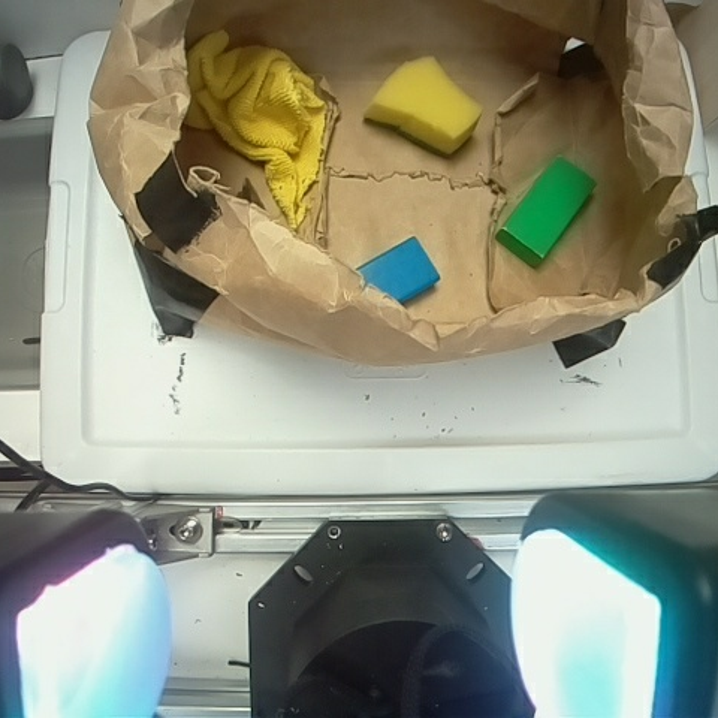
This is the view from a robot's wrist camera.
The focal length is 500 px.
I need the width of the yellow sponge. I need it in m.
It's about 0.040 meters across.
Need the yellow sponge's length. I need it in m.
About 0.057 meters.
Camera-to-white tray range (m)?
The camera is 0.290 meters from the white tray.
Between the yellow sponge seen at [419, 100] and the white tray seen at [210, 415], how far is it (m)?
Somewhere around 0.218 meters.
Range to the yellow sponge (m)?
That's 0.277 meters.
